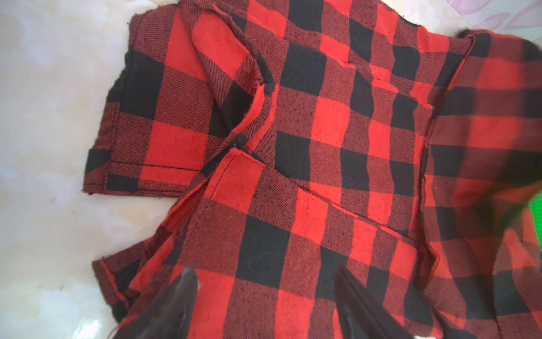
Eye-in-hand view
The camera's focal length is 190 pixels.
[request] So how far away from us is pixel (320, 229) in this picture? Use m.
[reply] 0.170 m.
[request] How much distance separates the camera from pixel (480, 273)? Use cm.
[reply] Depth: 23.2 cm.
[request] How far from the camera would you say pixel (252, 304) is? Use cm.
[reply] Pixel (252, 304) sits about 12.7 cm away.
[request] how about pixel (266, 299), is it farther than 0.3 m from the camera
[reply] no
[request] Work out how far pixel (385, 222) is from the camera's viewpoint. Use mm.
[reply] Depth: 217 mm.
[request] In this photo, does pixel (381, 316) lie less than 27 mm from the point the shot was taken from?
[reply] no
